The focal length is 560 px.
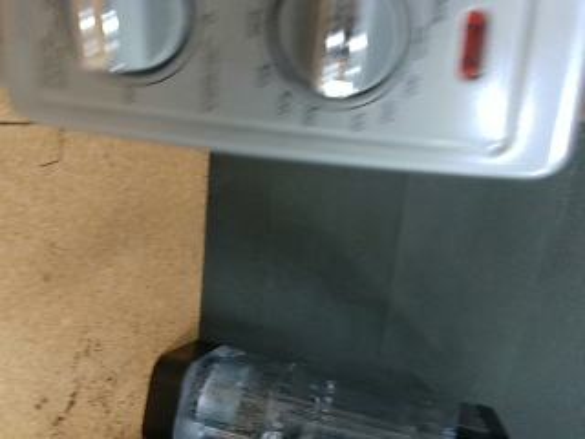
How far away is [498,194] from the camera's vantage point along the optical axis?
49.2 centimetres

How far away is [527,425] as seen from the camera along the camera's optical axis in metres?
0.549

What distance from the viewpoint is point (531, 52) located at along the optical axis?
16.2 centimetres

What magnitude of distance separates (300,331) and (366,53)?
0.464 metres

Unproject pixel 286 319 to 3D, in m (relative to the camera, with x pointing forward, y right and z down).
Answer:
(0.584, -0.016, 0.107)

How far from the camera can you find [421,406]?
1.758 ft

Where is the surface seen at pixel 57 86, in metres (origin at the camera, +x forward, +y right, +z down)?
(0.174, -0.075, -0.040)

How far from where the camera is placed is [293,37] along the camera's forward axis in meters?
0.157

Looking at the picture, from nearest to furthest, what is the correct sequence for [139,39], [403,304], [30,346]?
1. [139,39]
2. [30,346]
3. [403,304]

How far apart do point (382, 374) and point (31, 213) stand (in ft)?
1.275

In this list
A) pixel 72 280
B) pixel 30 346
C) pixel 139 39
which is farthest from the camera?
pixel 72 280

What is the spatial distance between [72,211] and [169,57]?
0.698 feet

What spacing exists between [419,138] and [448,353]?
0.428 m

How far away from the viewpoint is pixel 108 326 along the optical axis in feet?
1.354

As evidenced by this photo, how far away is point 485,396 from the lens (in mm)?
553

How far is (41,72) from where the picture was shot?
0.571 feet

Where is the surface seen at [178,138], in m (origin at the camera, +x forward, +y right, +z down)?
(0.173, -0.038, -0.024)

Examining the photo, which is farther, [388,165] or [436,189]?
[436,189]

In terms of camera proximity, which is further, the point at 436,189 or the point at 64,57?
the point at 436,189

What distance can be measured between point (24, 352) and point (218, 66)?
0.790 feet

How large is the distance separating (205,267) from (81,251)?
23.2cm

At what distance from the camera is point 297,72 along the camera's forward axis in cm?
16.1

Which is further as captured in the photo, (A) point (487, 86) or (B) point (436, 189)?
(B) point (436, 189)
